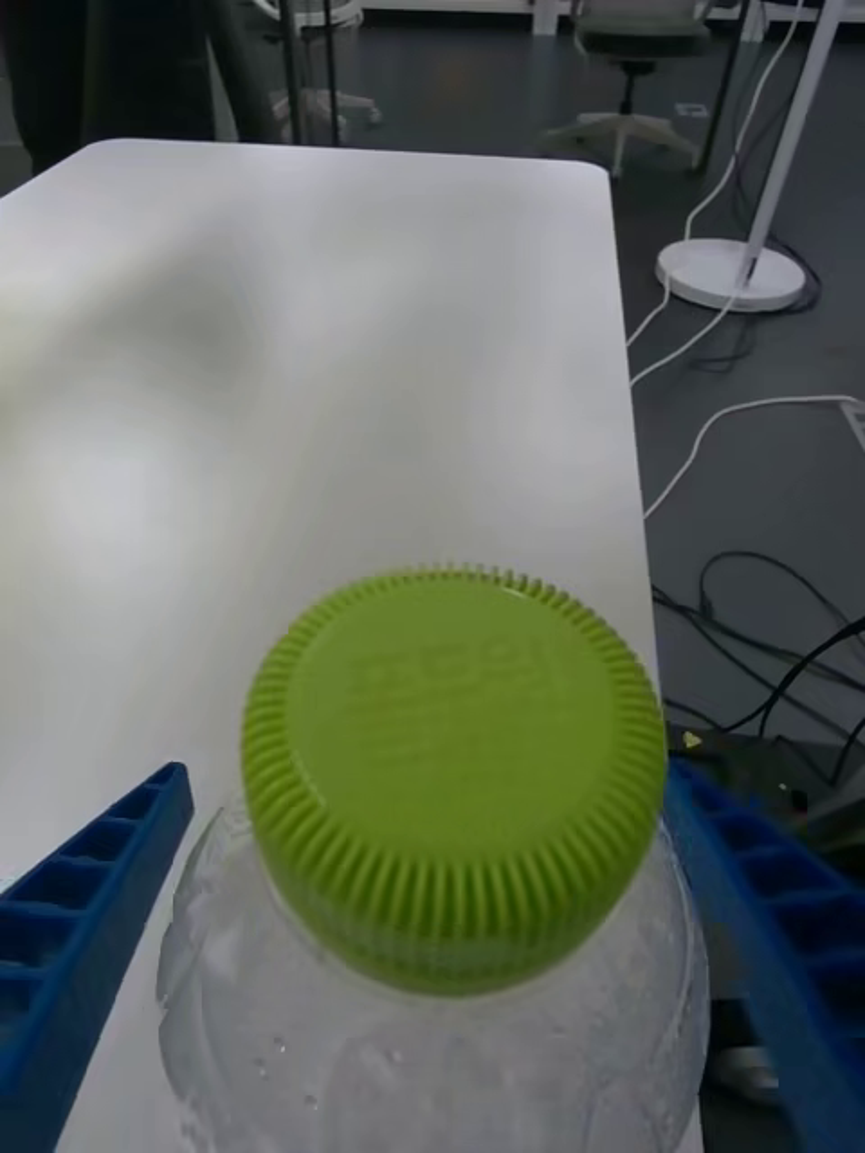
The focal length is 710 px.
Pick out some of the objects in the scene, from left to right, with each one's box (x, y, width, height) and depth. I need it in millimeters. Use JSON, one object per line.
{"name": "office chair", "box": [252, 0, 130, 142], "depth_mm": 3130}
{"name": "office chair", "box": [542, 0, 175, 178], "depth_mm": 2613}
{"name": "black cable", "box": [652, 586, 195, 153], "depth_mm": 1283}
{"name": "white lamp stand", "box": [656, 0, 191, 312], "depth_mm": 2158}
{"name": "black cable", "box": [658, 589, 207, 105], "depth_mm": 1205}
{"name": "black cable", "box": [688, 315, 69, 62], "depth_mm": 1963}
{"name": "black cable", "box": [697, 549, 168, 101], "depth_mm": 1306}

